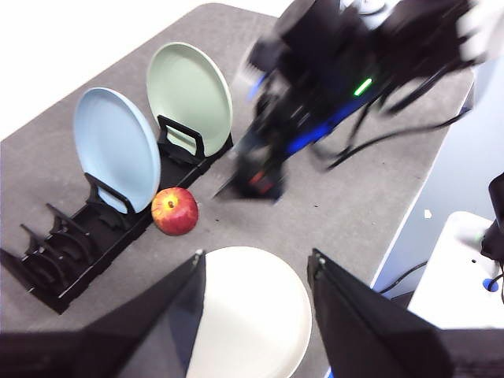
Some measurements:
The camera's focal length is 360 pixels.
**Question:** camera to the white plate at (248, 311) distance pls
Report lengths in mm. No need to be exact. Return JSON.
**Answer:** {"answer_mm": 491}

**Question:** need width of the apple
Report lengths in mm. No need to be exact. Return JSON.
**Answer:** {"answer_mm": 71}

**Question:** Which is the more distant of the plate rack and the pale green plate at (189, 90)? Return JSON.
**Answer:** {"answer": "pale green plate"}

